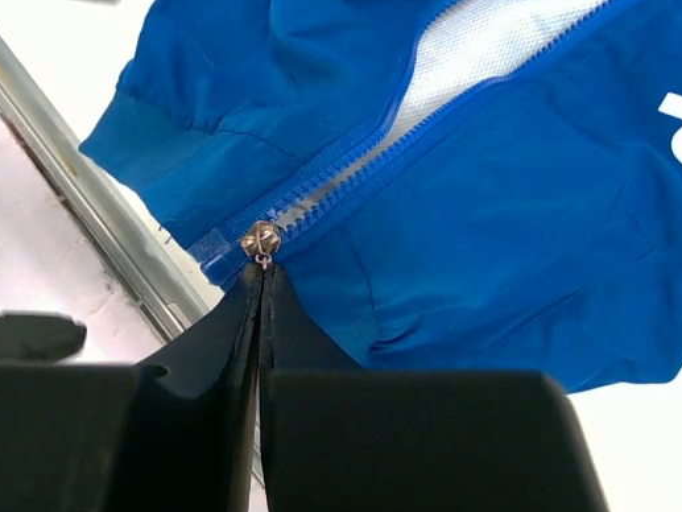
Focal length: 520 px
**Question:** For someone standing across from the camera and looking straight back at it, is the zipper slider at pixel x=259, y=239 to the left or right of the jacket at pixel x=499, y=197? Return JSON.
**Answer:** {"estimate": "right"}

**Question:** To start with the rightmost of the two items in the image, which should the arm pick up, the jacket at pixel x=499, y=197 or the zipper slider at pixel x=259, y=239? Return JSON.
**Answer:** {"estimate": "the jacket"}

